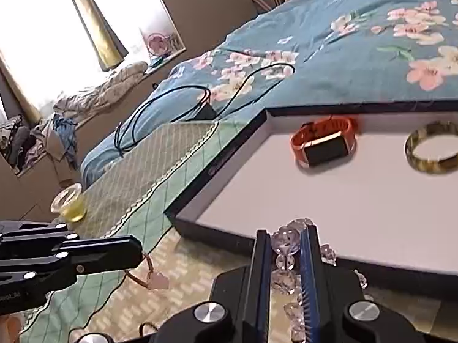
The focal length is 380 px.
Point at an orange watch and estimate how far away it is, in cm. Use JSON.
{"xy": [336, 137], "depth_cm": 35.7}
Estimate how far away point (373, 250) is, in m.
0.260
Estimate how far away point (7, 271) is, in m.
0.171
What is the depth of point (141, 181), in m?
0.495
